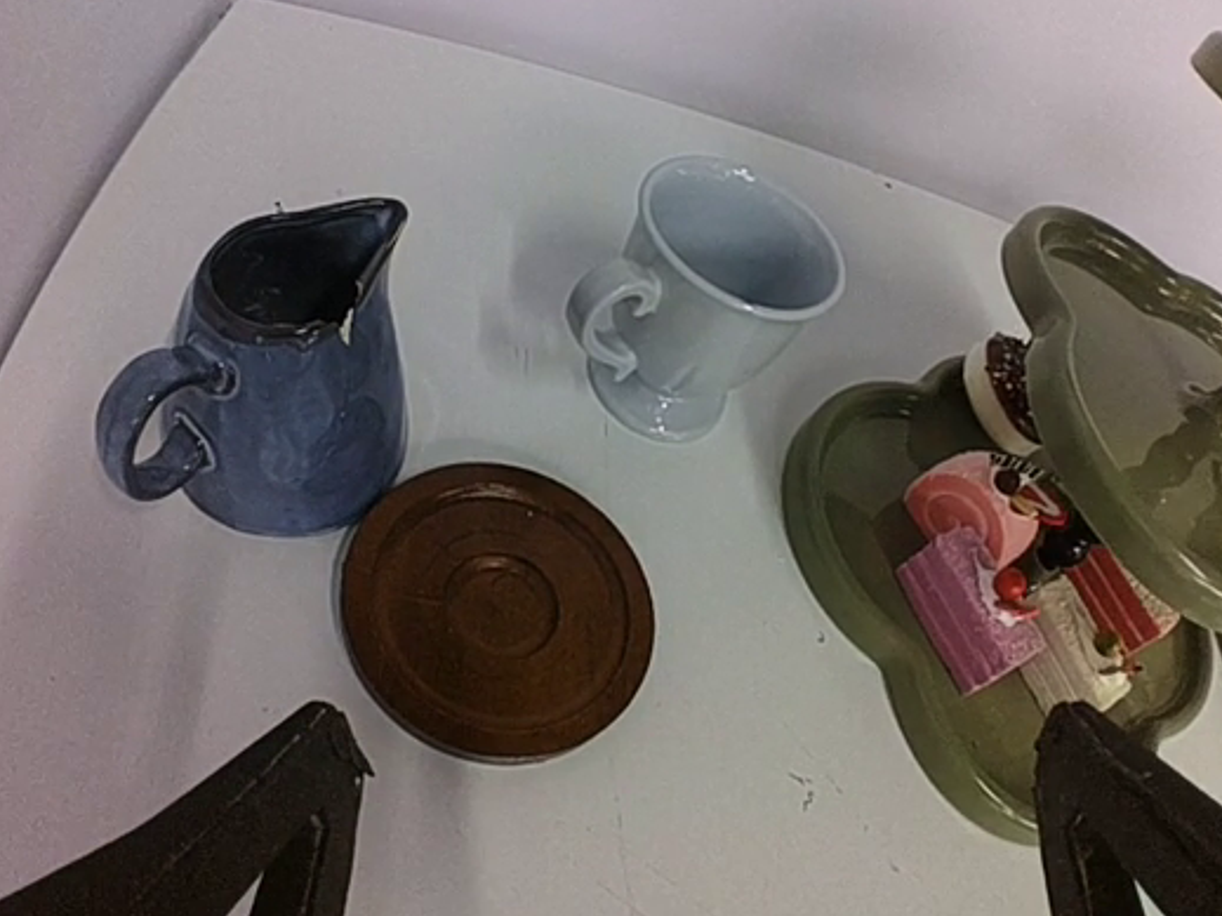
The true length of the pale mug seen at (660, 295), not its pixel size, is 117mm.
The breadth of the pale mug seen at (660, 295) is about 71mm.
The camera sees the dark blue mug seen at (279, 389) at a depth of 209mm.
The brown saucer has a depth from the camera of 260mm.
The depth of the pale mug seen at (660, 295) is 284mm.
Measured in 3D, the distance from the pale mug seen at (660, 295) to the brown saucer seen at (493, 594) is 121mm.
